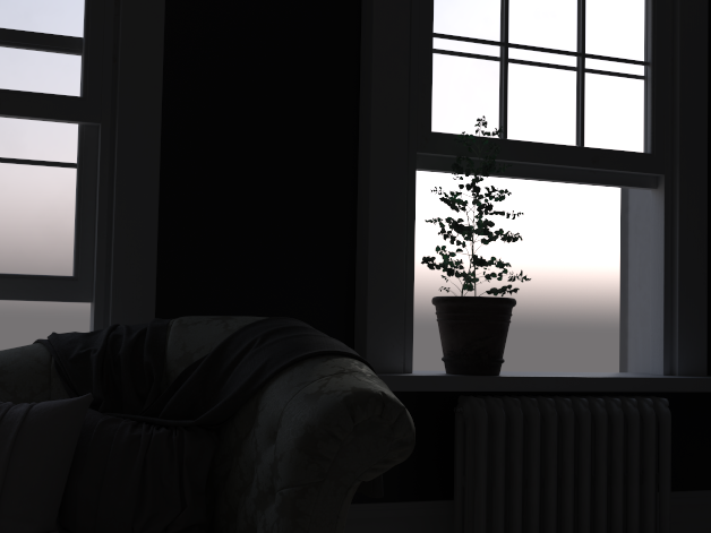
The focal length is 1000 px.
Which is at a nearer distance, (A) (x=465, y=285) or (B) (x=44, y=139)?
(B) (x=44, y=139)

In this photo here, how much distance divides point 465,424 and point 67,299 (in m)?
1.78

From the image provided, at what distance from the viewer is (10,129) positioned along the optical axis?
3.91 meters

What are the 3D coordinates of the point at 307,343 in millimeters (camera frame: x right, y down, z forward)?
(-149, 236, 3075)

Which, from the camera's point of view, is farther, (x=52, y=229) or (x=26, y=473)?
(x=52, y=229)

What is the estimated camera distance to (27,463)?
2.87 m

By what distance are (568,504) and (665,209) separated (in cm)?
157

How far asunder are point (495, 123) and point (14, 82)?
85.4 inches

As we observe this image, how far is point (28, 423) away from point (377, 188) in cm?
200

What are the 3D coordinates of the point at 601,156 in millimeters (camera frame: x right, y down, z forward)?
(1183, -529, 4931)

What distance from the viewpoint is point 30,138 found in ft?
12.9

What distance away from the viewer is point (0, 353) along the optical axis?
3.38 metres

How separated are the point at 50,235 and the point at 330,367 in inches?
62.9

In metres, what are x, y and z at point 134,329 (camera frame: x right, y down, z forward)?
(-0.77, 0.22, 3.47)

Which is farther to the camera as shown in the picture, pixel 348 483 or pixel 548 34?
pixel 548 34

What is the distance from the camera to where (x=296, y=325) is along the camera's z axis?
3.22 metres

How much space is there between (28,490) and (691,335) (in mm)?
3418

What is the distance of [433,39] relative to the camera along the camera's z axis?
4.60m

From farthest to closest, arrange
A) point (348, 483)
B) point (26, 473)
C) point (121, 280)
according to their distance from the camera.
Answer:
point (121, 280)
point (26, 473)
point (348, 483)

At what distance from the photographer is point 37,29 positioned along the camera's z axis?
392 cm

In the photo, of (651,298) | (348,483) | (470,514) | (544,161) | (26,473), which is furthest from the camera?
(651,298)

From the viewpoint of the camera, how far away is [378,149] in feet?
14.5

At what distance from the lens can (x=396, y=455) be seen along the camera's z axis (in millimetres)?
2699
